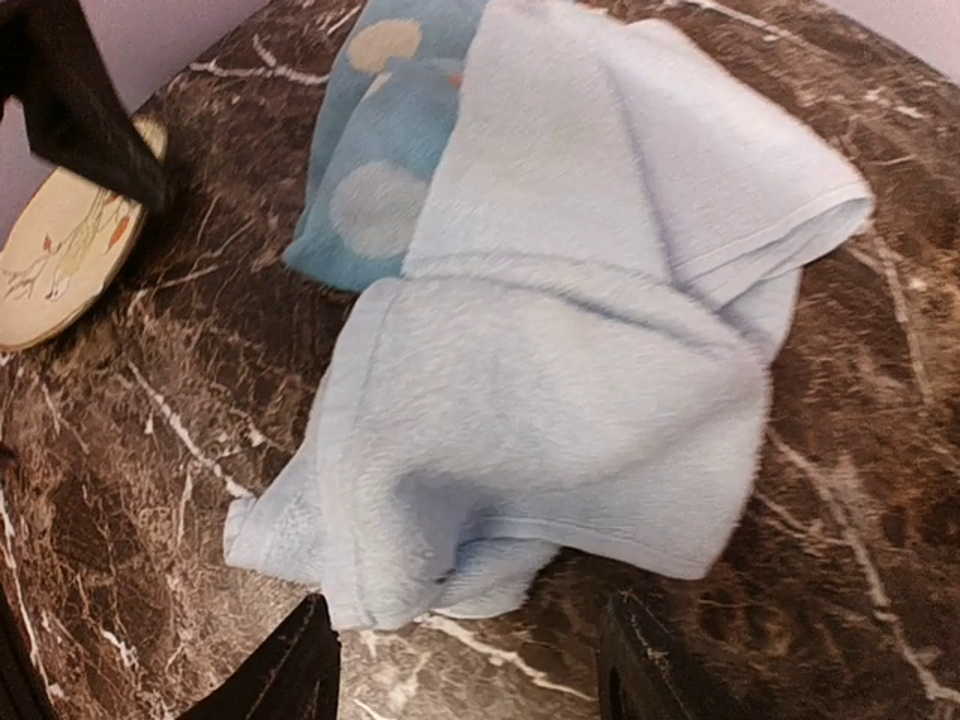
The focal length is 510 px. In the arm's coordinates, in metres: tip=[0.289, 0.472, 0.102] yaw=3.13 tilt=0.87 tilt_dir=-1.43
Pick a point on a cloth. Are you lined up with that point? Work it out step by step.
Cloth: pixel (555, 383)
Going straight down, the gripper lands at: (506, 603)
Gap right in the image: about 0.019 m
Gap up in the image: about 0.056 m
Image right, in the arm's axes = (cos(yaw), sin(yaw)) = (cos(3.13), sin(3.13)) = (-1.000, 0.012)
Image up, in the arm's axes = (-sin(yaw), cos(yaw)) = (-0.012, -1.000)
Move = gap right * image right + gap up * image up = 0.019 * (-1.000, 0.012) + 0.056 * (-0.012, -1.000) = (-0.020, -0.056) m
Target = tip + move = (0.289, 0.472) + (-0.020, -0.056) = (0.269, 0.416) m
Distance to move = sqrt((-0.020)^2 + (-0.056)^2) = 0.059 m
Lined up (within 0.02 m)? 0.059 >= 0.02, so no
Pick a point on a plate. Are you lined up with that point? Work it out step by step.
Plate: pixel (75, 233)
Going straight down, the gripper lands at: (506, 603)
Gap right in the image: about -0.307 m
Gap up in the image: about 0.214 m
Image right, in the arm's axes = (cos(yaw), sin(yaw)) = (cos(3.13), sin(3.13)) = (-1.000, 0.012)
Image up, in the arm's axes = (-sin(yaw), cos(yaw)) = (-0.012, -1.000)
Move = gap right * image right + gap up * image up = -0.307 * (-1.000, 0.012) + 0.214 * (-0.012, -1.000) = (0.304, -0.218) m
Target = tip + move = (0.289, 0.472) + (0.304, -0.218) = (0.593, 0.254) m
Distance to move = sqrt(0.304^2 + (-0.218)^2) = 0.374 m
Lined up (within 0.02 m)? 0.374 >= 0.02, so no
